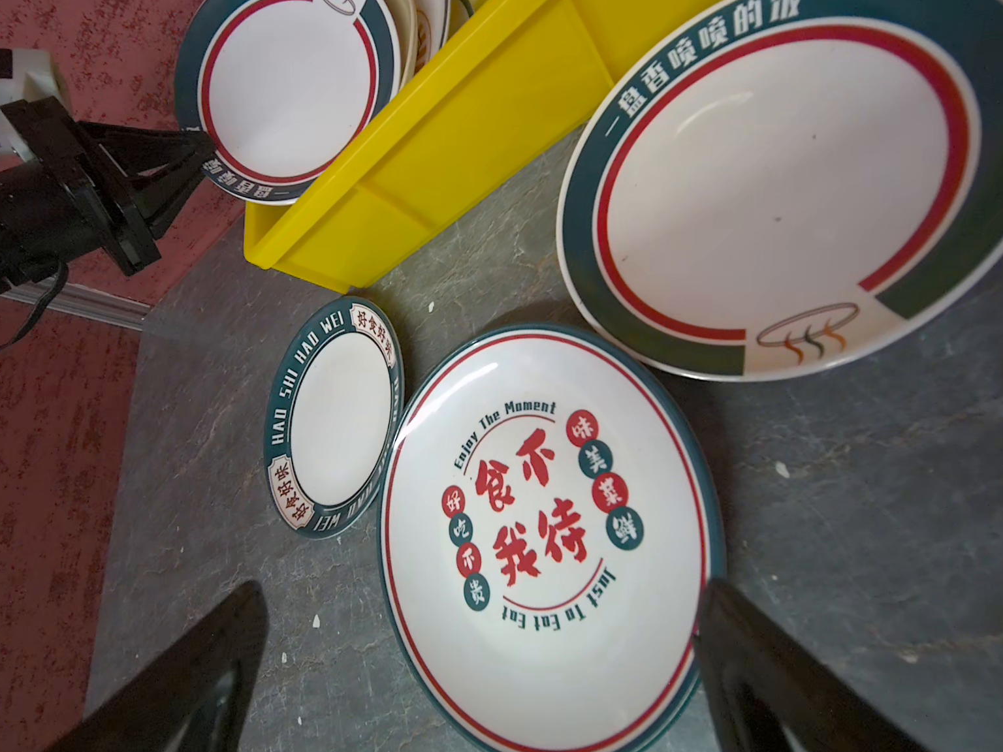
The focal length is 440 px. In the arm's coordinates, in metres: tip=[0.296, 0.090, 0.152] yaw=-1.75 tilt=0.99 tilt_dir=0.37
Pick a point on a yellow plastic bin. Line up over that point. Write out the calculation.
Yellow plastic bin: pixel (519, 78)
Spot straight below the gripper: (661, 569)
Error right in the image ≈ -0.027 m
Error up in the image ≈ 0.227 m
Image right, in the arm's axes = (cos(yaw), sin(yaw)) = (cos(-1.75), sin(-1.75)) = (-0.178, -0.984)
Image up, in the arm's axes = (-sin(yaw), cos(yaw)) = (0.984, -0.178)
Move = error right · image right + error up · image up = -0.027 · (-0.178, -0.984) + 0.227 · (0.984, -0.178) = (0.228, -0.014) m
New position = tip + move = (0.296, 0.090) + (0.228, -0.014) = (0.524, 0.076) m
Distance to move = √(0.228² + (-0.014)²) = 0.228 m
Lined up already (within 0.02 m)? 0.228 ≥ 0.02, so no
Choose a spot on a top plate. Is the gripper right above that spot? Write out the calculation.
Top plate: pixel (288, 55)
Spot straight below the gripper: (661, 569)
Error right in the image ≈ -0.179 m
Error up in the image ≈ 0.305 m
Image right, in the arm's axes = (cos(yaw), sin(yaw)) = (cos(-1.75), sin(-1.75)) = (-0.178, -0.984)
Image up, in the arm's axes = (-sin(yaw), cos(yaw)) = (0.984, -0.178)
Move = error right · image right + error up · image up = -0.179 · (-0.178, -0.984) + 0.305 · (0.984, -0.178) = (0.332, 0.122) m
New position = tip + move = (0.296, 0.090) + (0.332, 0.122) = (0.628, 0.212) m
Distance to move = √(0.332² + 0.122²) = 0.354 m
Lined up (within 0.02 m)? 0.354 ≥ 0.02, so no
